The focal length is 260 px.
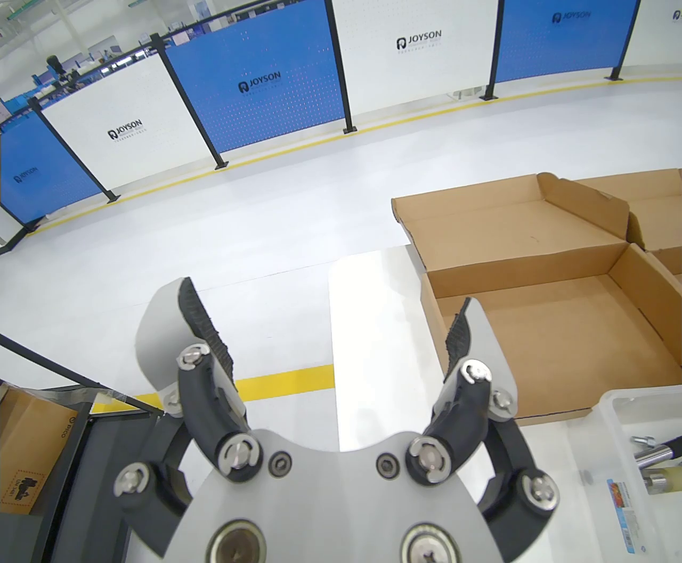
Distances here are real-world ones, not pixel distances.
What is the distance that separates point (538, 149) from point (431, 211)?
1.971 metres

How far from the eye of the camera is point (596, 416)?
0.274 metres

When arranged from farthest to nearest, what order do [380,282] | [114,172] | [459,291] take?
[114,172], [380,282], [459,291]

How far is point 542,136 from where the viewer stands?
1.868 metres

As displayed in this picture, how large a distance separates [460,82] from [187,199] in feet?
9.597

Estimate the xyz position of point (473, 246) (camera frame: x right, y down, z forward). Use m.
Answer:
(0.234, -0.067, 0.414)

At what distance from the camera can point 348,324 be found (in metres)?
0.429

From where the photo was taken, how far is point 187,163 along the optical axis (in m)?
2.704

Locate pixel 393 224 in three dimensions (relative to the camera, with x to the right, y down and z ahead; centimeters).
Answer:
(37.7, -38.6, 155.6)

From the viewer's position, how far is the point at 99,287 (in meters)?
1.684

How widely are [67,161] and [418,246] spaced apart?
366.7cm

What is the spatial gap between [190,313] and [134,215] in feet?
9.722

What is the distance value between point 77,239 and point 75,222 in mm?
473

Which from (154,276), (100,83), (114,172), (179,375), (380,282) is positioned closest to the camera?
(179,375)

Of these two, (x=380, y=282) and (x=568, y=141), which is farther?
(x=568, y=141)

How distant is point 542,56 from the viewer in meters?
2.198

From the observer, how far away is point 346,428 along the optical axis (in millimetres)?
327

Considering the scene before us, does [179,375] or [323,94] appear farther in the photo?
[323,94]

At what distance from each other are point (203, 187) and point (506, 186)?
262.1cm

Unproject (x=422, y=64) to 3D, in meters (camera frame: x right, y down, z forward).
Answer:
(0.871, -2.142, 2.326)

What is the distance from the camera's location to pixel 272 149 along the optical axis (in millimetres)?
2742

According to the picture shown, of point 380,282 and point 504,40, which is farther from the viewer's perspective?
point 504,40

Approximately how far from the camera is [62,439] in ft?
2.211
